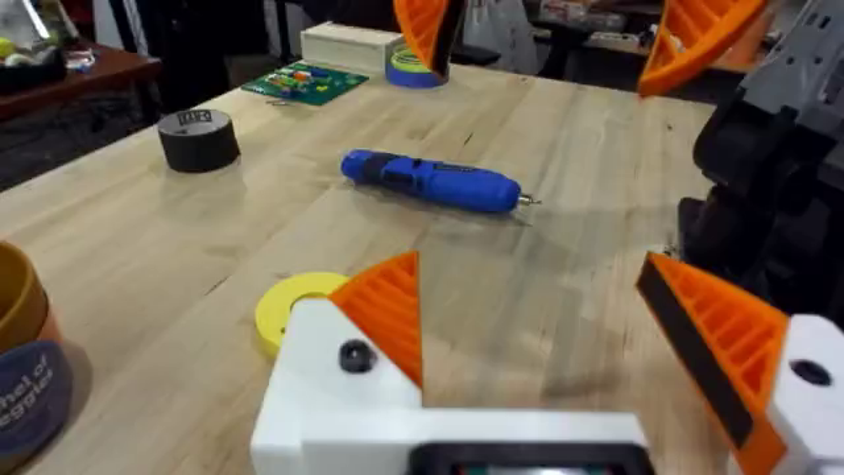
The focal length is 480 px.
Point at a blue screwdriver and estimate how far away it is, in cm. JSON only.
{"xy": [429, 181], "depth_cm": 52.5}
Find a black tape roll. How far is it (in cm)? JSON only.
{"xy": [198, 139], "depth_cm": 57.1}
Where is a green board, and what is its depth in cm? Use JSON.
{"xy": [303, 81], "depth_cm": 86.9}
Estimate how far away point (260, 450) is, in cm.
11.3
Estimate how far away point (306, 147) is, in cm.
65.8
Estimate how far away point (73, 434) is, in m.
0.31
